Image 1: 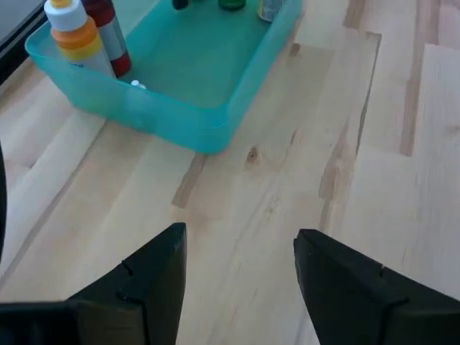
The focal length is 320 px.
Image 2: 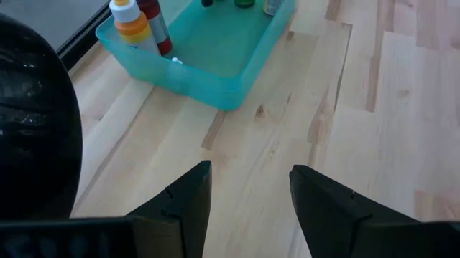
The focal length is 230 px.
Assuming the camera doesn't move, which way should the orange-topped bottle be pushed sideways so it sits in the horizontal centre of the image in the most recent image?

right

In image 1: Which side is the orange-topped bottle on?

left

